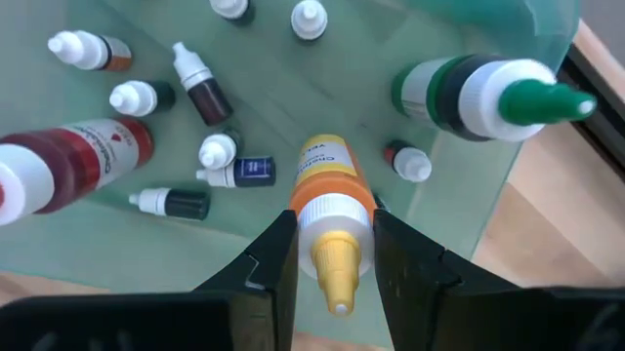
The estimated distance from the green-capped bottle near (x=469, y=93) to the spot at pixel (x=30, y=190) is 16.2 cm.
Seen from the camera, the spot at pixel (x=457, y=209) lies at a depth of 22.2 cm.
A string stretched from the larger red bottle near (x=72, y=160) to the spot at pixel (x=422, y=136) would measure 18.9 cm.
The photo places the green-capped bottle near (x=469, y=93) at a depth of 11.4 cm.
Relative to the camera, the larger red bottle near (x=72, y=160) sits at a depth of 13.2 cm.
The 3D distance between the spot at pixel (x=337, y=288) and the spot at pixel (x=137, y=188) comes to 18.0 cm.
